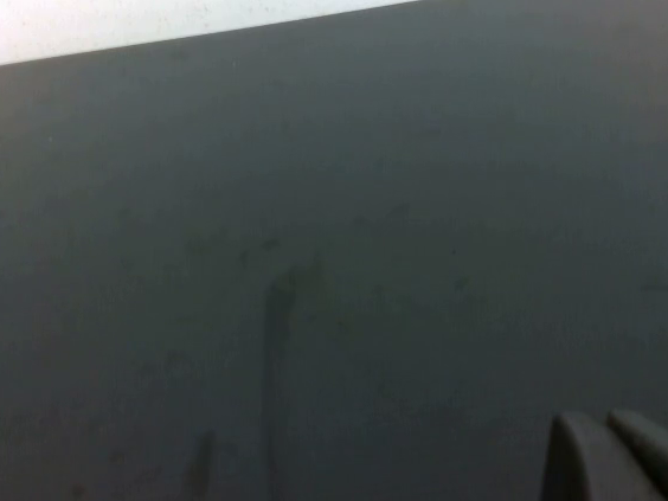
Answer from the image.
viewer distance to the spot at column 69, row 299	37 cm
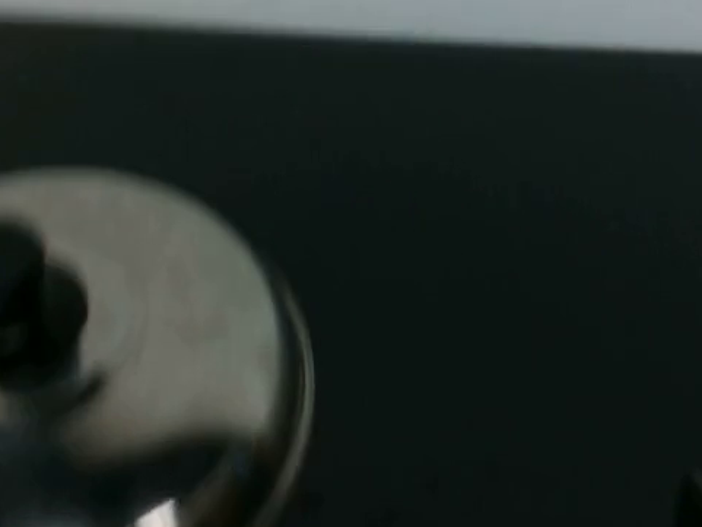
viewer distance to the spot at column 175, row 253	39 cm
